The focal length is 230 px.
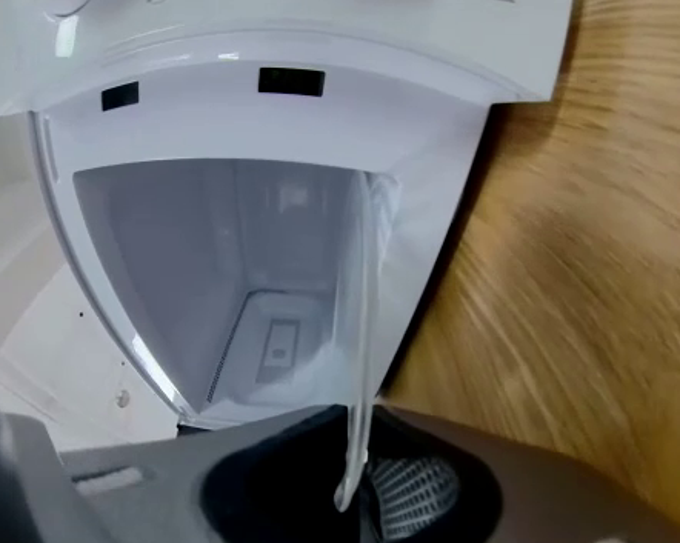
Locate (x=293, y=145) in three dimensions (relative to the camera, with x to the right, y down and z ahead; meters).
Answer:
(-0.018, -0.049, 0.084)

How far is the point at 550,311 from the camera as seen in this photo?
0.058 m

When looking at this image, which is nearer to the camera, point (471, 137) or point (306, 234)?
point (471, 137)

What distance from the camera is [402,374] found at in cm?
17.0

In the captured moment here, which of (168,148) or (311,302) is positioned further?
(311,302)

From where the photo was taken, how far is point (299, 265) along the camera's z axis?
411mm

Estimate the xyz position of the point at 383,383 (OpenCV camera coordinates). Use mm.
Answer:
(42, 109, 206)

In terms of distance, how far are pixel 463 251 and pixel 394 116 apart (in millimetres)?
74

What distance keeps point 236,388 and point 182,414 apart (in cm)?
7.6

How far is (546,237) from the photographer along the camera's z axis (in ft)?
0.203

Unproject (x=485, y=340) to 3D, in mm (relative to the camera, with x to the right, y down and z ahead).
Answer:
(64, 30, 87)

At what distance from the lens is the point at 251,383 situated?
0.291m

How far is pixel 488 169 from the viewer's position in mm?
93

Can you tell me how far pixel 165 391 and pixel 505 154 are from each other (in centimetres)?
33.1

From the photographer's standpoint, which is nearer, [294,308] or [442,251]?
[442,251]

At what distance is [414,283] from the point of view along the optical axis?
0.124 metres

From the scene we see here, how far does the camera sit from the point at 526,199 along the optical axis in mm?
71

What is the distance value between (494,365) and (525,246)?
0.163 ft

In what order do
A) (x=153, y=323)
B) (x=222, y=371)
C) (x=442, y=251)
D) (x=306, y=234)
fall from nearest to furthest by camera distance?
(x=442, y=251) → (x=153, y=323) → (x=222, y=371) → (x=306, y=234)

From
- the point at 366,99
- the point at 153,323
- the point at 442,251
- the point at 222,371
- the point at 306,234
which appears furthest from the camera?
the point at 306,234

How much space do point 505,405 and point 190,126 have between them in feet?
0.543

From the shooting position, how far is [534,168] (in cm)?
6.6
